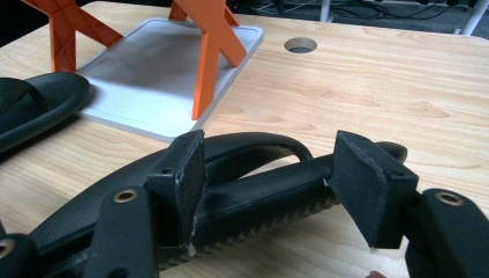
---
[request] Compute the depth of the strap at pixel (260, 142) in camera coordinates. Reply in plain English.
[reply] From the viewpoint of this photo, the strap at pixel (260, 142) is 16 cm away.
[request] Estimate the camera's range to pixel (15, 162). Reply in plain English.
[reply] In this image, the depth of pixel (15, 162) is roughly 28 cm.
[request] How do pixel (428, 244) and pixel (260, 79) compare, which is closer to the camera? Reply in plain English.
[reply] In the comparison between pixel (428, 244) and pixel (260, 79), the closer to the camera is pixel (428, 244).
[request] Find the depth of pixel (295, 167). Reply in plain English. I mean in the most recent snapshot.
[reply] Along the camera's viewing axis, pixel (295, 167) is 13 cm out.
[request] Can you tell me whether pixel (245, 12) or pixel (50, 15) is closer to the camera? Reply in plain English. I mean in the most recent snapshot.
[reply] Of pixel (50, 15) and pixel (245, 12), the one nearer the lens is pixel (50, 15).
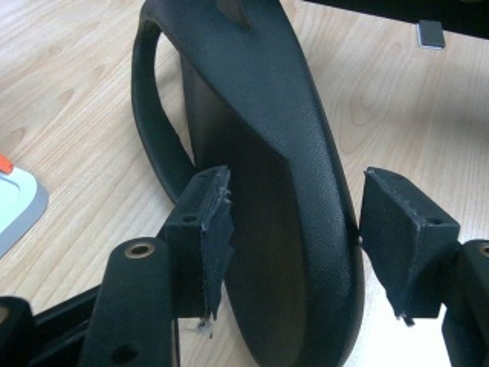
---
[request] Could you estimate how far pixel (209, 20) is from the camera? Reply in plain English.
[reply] Pixel (209, 20) has a depth from the camera of 12 cm.
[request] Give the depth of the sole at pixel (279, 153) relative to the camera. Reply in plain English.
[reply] Along the camera's viewing axis, the sole at pixel (279, 153) is 10 cm out.
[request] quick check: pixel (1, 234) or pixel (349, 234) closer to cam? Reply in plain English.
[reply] Comparing pixel (1, 234) and pixel (349, 234), the smaller distance from the camera belongs to pixel (349, 234).
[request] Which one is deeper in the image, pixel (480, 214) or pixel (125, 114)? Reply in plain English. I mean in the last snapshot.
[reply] Depth comparison of pixel (125, 114) and pixel (480, 214): the farther is pixel (125, 114).
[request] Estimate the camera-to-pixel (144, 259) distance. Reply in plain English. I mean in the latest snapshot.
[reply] Relative to the camera, pixel (144, 259) sits at a depth of 7 cm.
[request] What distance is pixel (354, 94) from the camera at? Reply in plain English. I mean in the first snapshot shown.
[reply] From the lens, pixel (354, 94) is about 30 cm away.
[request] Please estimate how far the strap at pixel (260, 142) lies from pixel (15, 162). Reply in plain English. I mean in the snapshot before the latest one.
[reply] The actual distance between the strap at pixel (260, 142) and pixel (15, 162) is close to 29 cm.
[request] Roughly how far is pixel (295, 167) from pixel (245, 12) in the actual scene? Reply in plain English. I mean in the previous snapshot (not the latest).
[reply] The real-world distance between pixel (295, 167) and pixel (245, 12) is approximately 202 cm.
